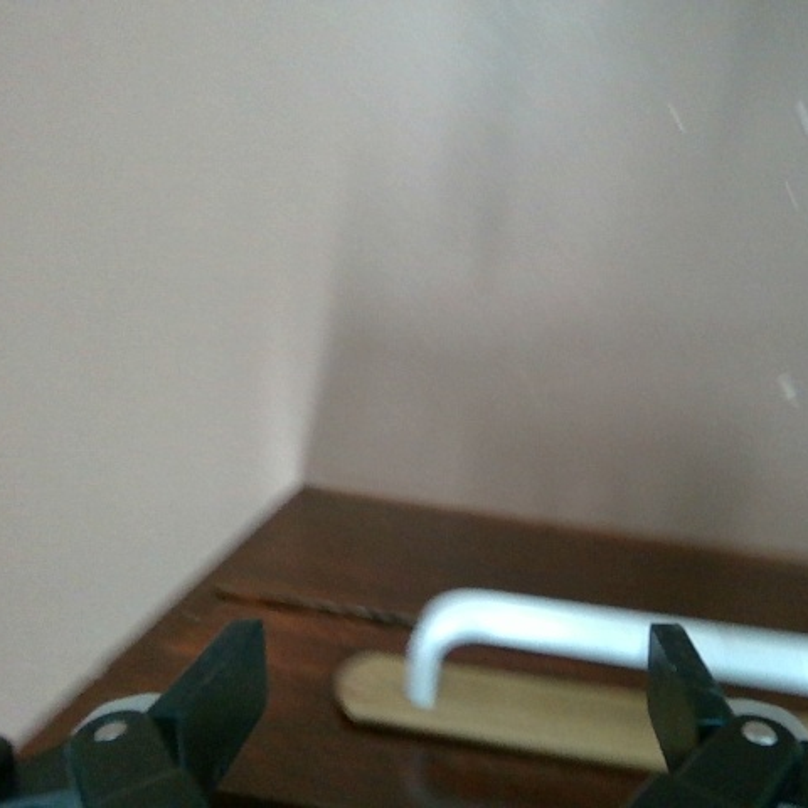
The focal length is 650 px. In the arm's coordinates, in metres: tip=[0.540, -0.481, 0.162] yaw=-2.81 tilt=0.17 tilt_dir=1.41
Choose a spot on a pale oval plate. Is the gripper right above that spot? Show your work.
Pale oval plate: at (526, 707)
Where the gripper would land: (465, 615)
Offset right in the image: about 0.016 m
Offset up in the image: about -0.034 m
Image right, in the arm's axes = (cos(yaw), sin(yaw)) = (cos(-2.81), sin(-2.81)) = (-0.946, -0.326)
Image up, in the arm's axes = (-sin(yaw), cos(yaw)) = (0.326, -0.946)
Move = offset right * image right + offset up * image up = 0.016 * (-0.946, -0.326) + (-0.034) * (0.326, -0.946) = (-0.026, 0.027) m
Target = tip + move = (0.540, -0.481) + (-0.026, 0.027) = (0.514, -0.454) m
Length of the move = sqrt((-0.026)^2 + 0.027^2) = 0.037 m
Lined up (within 0.02 m)? 0.037 >= 0.02, so no
